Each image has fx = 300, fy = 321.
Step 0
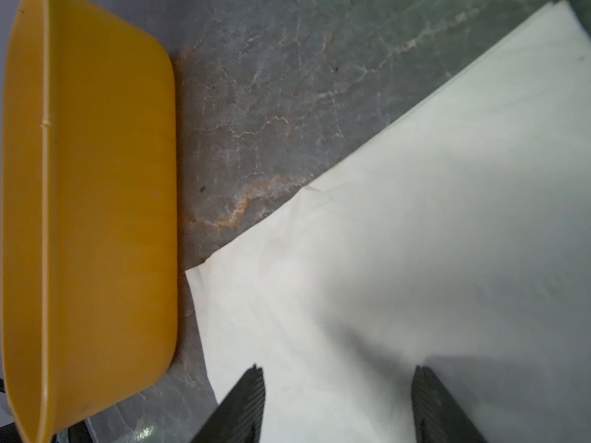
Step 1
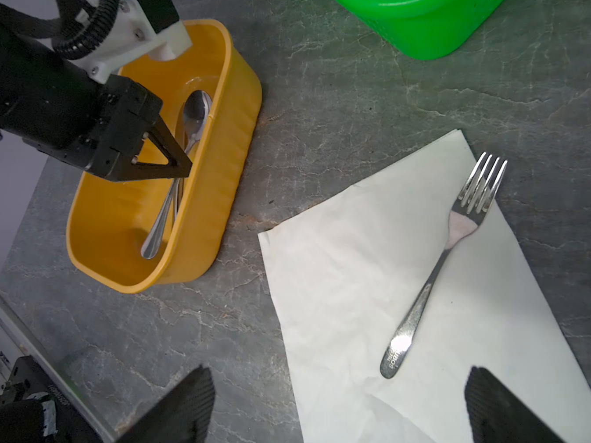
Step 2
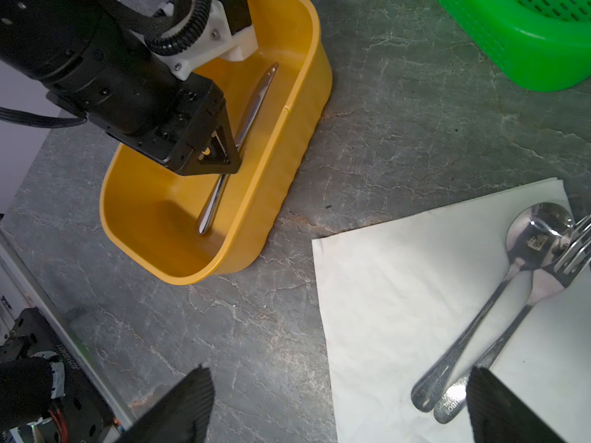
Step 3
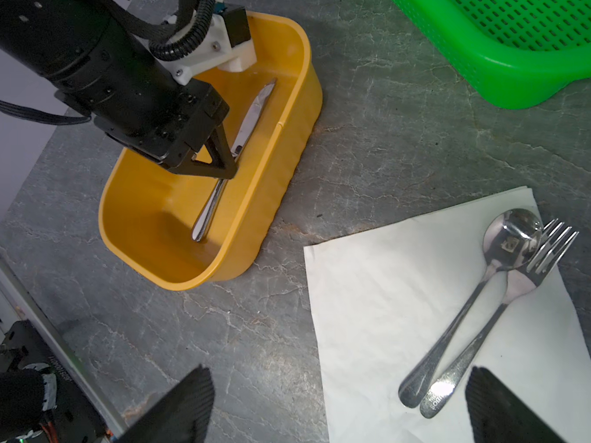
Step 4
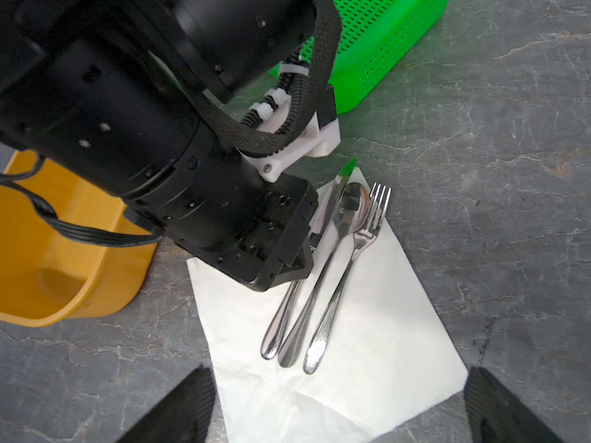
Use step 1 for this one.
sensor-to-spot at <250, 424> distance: 263 millimetres
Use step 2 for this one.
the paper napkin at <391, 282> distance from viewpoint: 229 millimetres
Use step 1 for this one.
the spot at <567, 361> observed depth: 157 millimetres
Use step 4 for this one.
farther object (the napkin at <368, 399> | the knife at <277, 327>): the knife
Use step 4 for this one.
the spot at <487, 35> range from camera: 295 millimetres
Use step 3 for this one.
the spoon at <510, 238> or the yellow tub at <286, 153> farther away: the yellow tub
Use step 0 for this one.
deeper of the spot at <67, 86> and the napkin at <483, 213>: the spot at <67, 86>
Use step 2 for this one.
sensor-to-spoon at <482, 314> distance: 195 millimetres
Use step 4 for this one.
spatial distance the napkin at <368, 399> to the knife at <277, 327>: 92 millimetres
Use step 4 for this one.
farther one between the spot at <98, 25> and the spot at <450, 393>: the spot at <450, 393>
